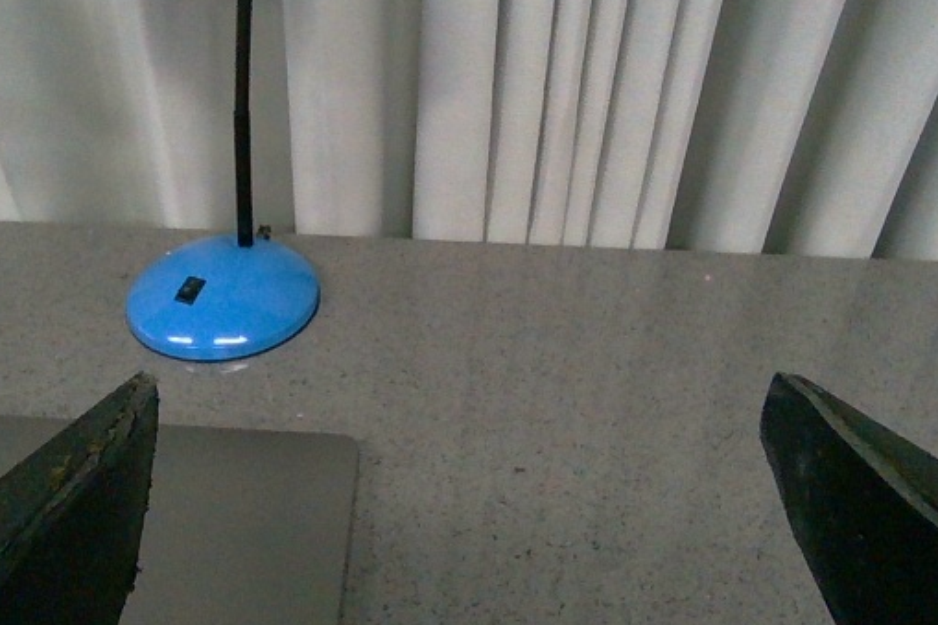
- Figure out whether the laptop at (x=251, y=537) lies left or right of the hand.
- left
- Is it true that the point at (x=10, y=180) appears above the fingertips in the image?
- yes
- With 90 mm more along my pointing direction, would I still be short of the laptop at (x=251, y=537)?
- yes
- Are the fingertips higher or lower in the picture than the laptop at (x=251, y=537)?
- higher
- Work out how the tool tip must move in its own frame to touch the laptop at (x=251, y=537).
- left: 78 mm, down: 248 mm, forward: 165 mm
